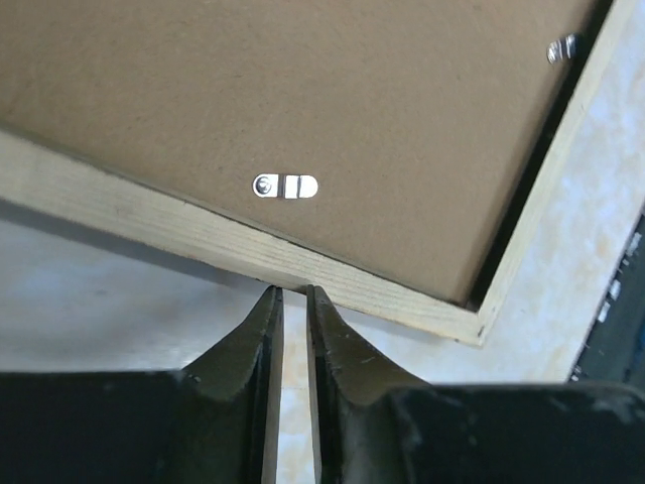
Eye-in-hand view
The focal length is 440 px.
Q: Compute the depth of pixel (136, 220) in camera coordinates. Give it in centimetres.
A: Pixel (136, 220) sits about 11.8 centimetres away.
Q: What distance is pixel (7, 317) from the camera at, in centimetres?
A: Somewhere near 12.1 centimetres.
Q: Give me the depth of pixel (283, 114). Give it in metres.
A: I'd say 0.141 metres.
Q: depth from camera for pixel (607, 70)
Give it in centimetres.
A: That's 23.9 centimetres.
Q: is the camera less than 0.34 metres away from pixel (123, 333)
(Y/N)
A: Y
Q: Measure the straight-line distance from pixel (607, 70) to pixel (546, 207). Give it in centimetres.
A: 7.9 centimetres or so.
